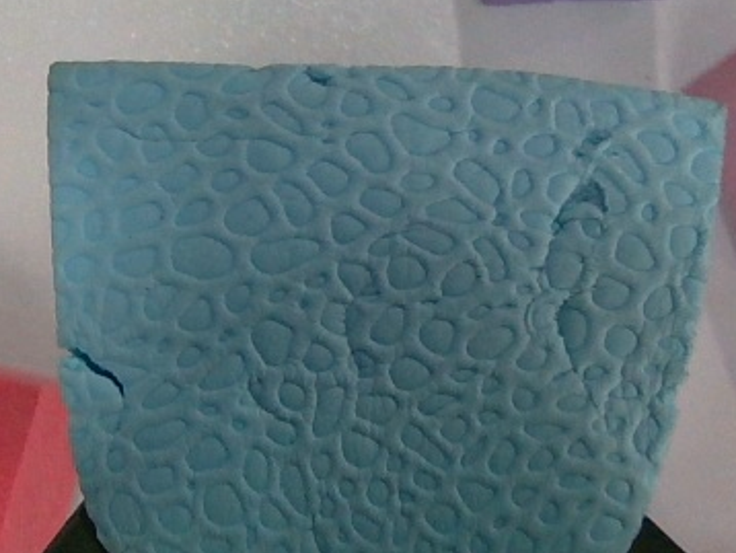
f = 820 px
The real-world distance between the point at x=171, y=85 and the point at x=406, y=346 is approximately 0.03 m.
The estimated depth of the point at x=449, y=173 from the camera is 0.07 m.
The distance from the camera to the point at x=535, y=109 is 0.07 m.
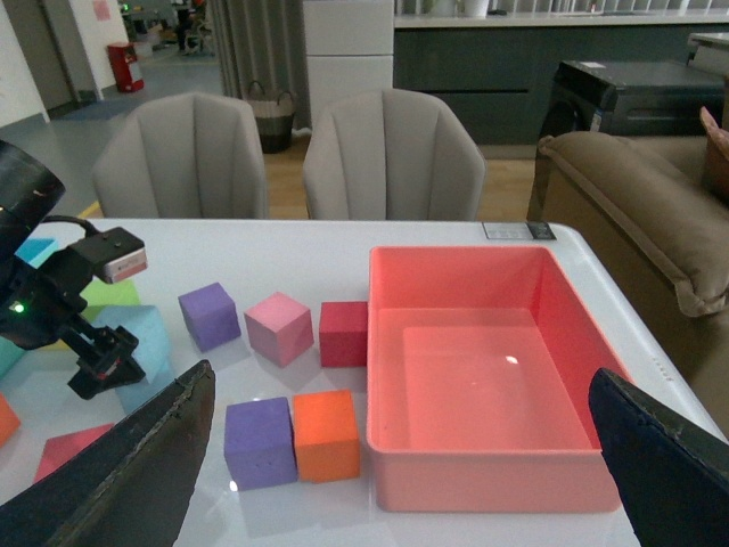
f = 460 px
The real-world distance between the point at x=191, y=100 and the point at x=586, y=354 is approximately 1.12 m.
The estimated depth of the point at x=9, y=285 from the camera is 0.33 m.
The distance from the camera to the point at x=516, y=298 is 0.66 m.
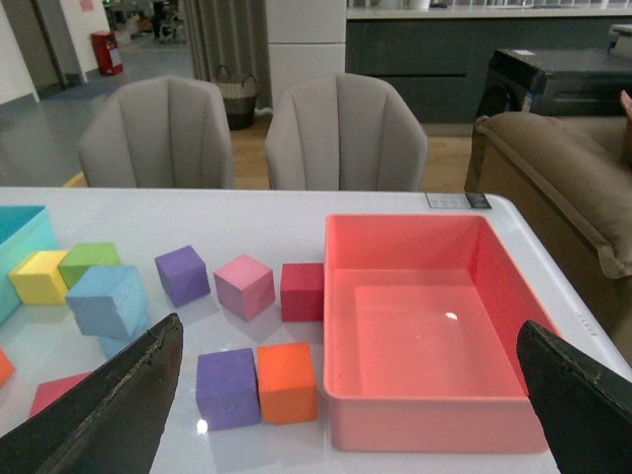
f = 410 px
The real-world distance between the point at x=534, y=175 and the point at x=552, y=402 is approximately 1.36 m.
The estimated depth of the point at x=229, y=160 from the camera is 1.17 m.
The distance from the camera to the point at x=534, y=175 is 1.27 m.
